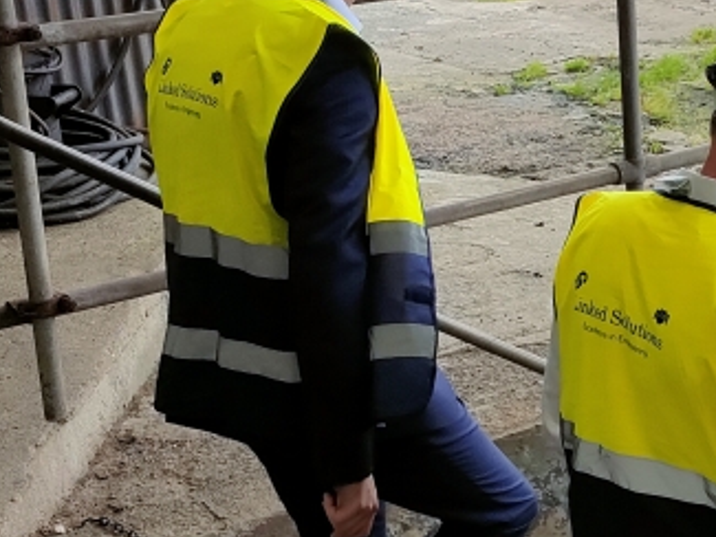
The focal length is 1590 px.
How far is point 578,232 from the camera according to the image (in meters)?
2.31

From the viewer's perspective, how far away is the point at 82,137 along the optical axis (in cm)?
587

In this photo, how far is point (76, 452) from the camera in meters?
4.04

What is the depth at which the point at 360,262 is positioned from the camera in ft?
7.72

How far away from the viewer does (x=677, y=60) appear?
8064 mm

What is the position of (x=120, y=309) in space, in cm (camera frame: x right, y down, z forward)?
(-69, 12, 475)

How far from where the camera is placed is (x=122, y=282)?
3.29m

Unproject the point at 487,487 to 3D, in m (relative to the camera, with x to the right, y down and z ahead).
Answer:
(0.22, 0.36, 2.63)

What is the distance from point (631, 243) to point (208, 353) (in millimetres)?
752

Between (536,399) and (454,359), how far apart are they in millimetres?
395

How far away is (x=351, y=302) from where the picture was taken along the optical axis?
2353mm

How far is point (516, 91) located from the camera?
8023 millimetres

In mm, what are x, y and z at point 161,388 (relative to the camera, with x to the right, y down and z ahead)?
(-318, 197, 2648)

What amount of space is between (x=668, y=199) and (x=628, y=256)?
4.0 inches

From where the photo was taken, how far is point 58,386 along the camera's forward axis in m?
3.83

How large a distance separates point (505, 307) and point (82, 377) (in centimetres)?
140

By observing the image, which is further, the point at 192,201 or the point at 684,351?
the point at 192,201

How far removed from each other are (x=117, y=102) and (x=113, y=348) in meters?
2.29

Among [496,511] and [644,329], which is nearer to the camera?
[644,329]

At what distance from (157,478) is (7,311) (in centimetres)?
88

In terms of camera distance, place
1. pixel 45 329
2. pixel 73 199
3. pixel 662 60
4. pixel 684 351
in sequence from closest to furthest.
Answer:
pixel 684 351, pixel 45 329, pixel 73 199, pixel 662 60

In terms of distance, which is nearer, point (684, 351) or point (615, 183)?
point (684, 351)

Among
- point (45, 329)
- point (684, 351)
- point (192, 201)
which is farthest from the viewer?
point (45, 329)
